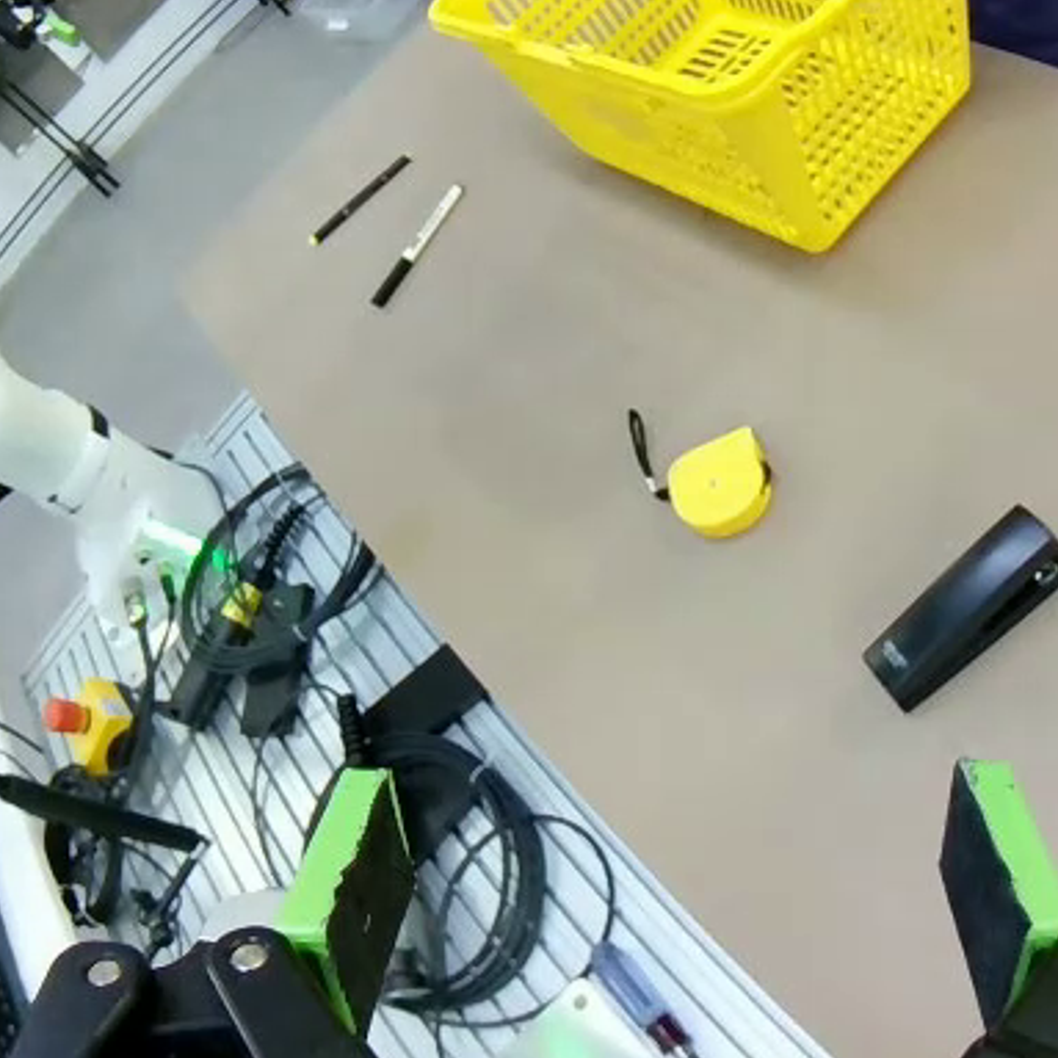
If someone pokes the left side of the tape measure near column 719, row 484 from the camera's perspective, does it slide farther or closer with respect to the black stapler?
Closer
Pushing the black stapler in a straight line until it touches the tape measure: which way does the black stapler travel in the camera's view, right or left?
Left
